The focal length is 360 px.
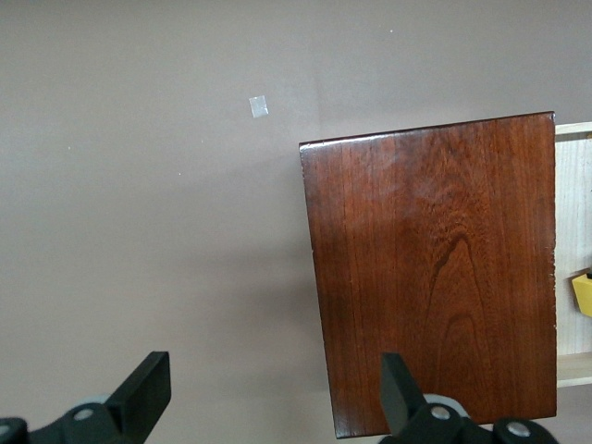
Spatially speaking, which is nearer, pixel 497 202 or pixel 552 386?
pixel 497 202

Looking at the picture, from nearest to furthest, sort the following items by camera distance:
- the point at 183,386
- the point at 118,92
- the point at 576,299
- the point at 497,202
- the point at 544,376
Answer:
the point at 497,202, the point at 544,376, the point at 576,299, the point at 118,92, the point at 183,386

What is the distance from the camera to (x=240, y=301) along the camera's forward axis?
617mm

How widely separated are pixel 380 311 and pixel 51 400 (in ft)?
2.136

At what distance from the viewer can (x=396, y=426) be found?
0.125 m

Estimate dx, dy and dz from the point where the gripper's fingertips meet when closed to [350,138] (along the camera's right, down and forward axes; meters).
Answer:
(0.062, -0.151, 0.200)

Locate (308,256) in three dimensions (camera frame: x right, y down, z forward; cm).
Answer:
(1.6, 5.1, 60.0)

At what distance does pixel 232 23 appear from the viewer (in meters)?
0.543

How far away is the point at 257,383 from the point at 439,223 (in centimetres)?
44.9

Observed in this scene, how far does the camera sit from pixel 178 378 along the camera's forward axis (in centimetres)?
64.4

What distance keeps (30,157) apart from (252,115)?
1.227 feet

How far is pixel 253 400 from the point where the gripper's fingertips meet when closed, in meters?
0.550

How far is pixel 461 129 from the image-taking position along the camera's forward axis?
360 mm

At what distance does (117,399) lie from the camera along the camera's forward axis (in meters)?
0.116

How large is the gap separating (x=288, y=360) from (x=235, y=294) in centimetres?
15.1

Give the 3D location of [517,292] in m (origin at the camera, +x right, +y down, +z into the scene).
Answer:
(0.236, 0.072, 0.383)

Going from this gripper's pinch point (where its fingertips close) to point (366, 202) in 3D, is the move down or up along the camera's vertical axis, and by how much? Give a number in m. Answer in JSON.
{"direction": "up", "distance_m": 0.087}

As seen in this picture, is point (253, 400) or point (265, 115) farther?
point (253, 400)

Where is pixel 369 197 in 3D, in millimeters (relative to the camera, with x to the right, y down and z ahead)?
(73, -30, 372)

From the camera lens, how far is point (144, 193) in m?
0.590

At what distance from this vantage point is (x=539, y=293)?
1.255 ft

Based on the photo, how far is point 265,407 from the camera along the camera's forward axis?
64.9 cm

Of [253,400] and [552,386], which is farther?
[253,400]

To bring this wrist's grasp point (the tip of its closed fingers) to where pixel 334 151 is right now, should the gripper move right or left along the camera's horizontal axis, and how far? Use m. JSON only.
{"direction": "right", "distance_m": 0.046}

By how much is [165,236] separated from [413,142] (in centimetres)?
42.9

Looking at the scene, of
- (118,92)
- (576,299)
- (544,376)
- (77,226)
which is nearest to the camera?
(544,376)

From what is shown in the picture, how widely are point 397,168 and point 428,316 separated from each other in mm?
166
